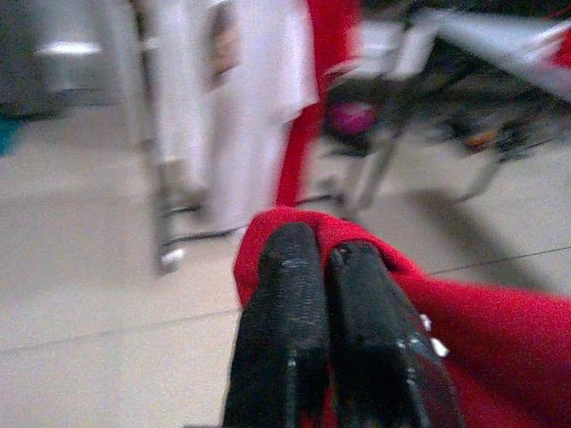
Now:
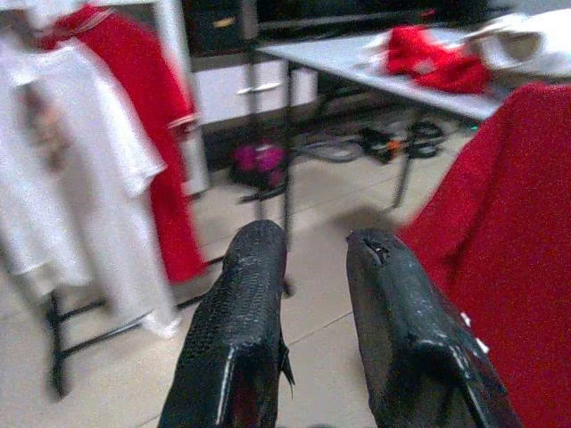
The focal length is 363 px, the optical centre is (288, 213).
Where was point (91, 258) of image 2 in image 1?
[214, 168]
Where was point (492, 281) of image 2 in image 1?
out of view
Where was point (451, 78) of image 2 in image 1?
out of view
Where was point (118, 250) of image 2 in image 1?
[241, 167]
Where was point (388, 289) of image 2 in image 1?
on the gripper
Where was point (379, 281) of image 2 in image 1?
on the gripper
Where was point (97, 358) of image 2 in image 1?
[197, 253]
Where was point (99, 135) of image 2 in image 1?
[268, 62]
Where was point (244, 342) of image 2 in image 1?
on the gripper
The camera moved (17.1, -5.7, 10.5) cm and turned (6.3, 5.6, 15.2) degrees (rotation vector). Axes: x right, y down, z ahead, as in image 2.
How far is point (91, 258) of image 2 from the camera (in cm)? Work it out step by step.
In image 1: (214, 168)
Lens distortion: small
With the camera's turn undone = (214, 168) rotated by (-6.3, -5.6, -15.2) degrees = (173, 233)
Disparity in x = 173 − 91 = 82 px
Pixels from centre = 173 − 288 = -115 px
Depth = (focal length × move right − pixels from centre × move ahead) / disparity = (363 × 17.1 − (-115) × 10.5) / 82 = (6207.3 − (-1207.5)) / 82 = 7414.8 / 82 = 90.4 cm
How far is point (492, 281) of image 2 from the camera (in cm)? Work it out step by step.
In image 1: out of view, so can't triangulate
Estimated depth ≈ 34.1 cm
